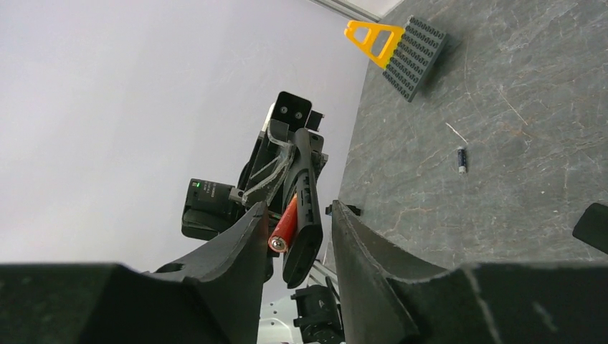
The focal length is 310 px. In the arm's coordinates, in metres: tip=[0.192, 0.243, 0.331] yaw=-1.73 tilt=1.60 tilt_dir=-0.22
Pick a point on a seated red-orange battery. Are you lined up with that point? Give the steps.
Seated red-orange battery: pixel (279, 240)
Where the gripper would land if lowered straight down: (305, 210)
Gap right in the picture ≈ -0.015 m
Gap up in the picture ≈ -0.010 m
Picture right, in the arm's axes = (cos(yaw), sin(yaw)) = (cos(-1.73), sin(-1.73)) = (-0.159, -0.987)
Picture up, in the arm's axes = (-sin(yaw), cos(yaw)) = (0.987, -0.159)
Move = gap right * picture right + gap up * picture up = -0.015 * (-0.159, -0.987) + (-0.010) * (0.987, -0.159) = (-0.007, 0.016) m
Goal = tip + move = (0.192, 0.243) + (-0.007, 0.016) = (0.185, 0.259) m
Distance to move = sqrt((-0.007)^2 + 0.016^2) = 0.017 m
Lined up (within 0.02 m)? 0.017 < 0.02, so yes
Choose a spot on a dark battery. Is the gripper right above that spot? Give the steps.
Dark battery: pixel (461, 148)
Where the gripper would land if lowered straight down: (305, 210)
Gap right in the picture ≈ -0.084 m (as if seen from straight overhead; perspective puts the point's pixel right of the landing spot)
Gap up in the picture ≈ 0.262 m
Picture right, in the arm's axes = (cos(yaw), sin(yaw)) = (cos(-1.73), sin(-1.73)) = (-0.159, -0.987)
Picture up, in the arm's axes = (-sin(yaw), cos(yaw)) = (0.987, -0.159)
Move = gap right * picture right + gap up * picture up = -0.084 * (-0.159, -0.987) + 0.262 * (0.987, -0.159) = (0.272, 0.041) m
Goal = tip + move = (0.192, 0.243) + (0.272, 0.041) = (0.464, 0.284) m
Distance to move = sqrt(0.272^2 + 0.041^2) = 0.275 m
Lined up (within 0.02 m)? 0.275 >= 0.02, so no
